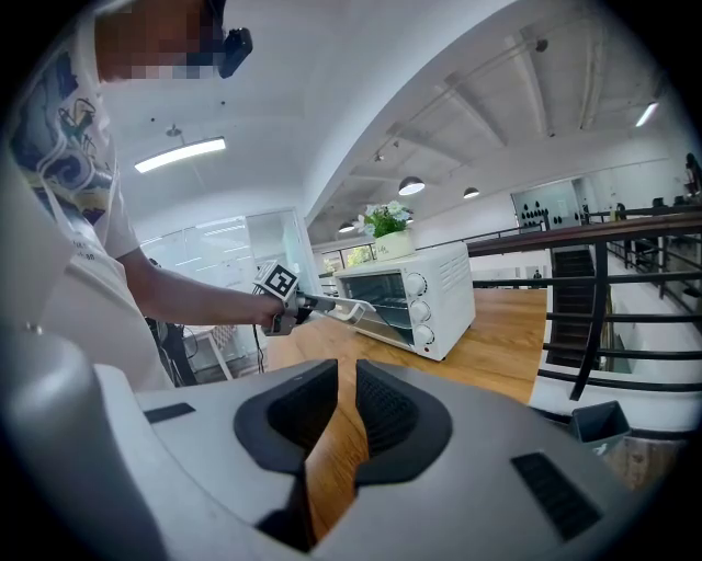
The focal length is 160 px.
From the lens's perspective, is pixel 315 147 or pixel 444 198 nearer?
pixel 315 147

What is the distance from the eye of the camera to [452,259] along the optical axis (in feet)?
1.277

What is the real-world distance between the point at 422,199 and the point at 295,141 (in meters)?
4.679

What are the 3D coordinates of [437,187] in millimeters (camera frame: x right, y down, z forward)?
(2892, -3038, 4825)

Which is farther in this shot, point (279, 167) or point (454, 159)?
point (454, 159)

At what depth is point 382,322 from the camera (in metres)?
0.532

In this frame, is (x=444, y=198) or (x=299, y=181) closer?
(x=299, y=181)

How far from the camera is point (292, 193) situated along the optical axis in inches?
119.55

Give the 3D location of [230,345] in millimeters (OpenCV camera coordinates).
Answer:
(-2052, 1163, 2324)

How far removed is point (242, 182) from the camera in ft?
8.349

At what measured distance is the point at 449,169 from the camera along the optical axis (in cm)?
411.8

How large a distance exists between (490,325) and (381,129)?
5.772 ft

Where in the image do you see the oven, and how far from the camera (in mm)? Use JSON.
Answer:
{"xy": [423, 295], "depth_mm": 343}

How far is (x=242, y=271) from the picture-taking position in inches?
101.35

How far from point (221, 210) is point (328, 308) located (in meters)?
3.265

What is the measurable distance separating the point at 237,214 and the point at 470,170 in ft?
20.495

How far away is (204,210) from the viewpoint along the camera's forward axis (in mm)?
2226

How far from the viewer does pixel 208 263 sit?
2.268 metres
